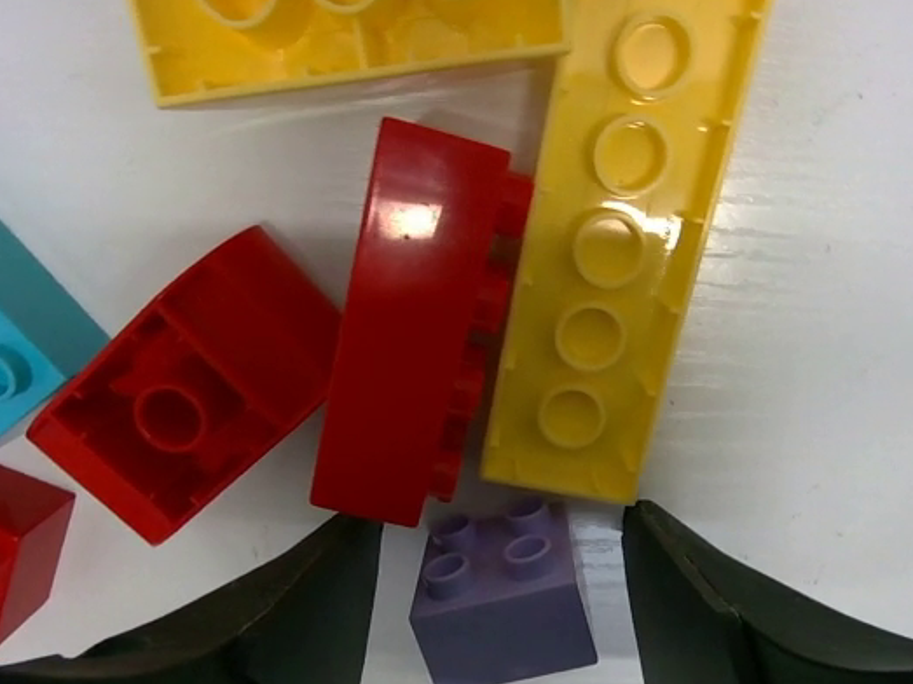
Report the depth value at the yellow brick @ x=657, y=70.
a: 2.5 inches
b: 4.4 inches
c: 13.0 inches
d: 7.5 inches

b

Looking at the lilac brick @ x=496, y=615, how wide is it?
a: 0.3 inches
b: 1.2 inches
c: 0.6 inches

b

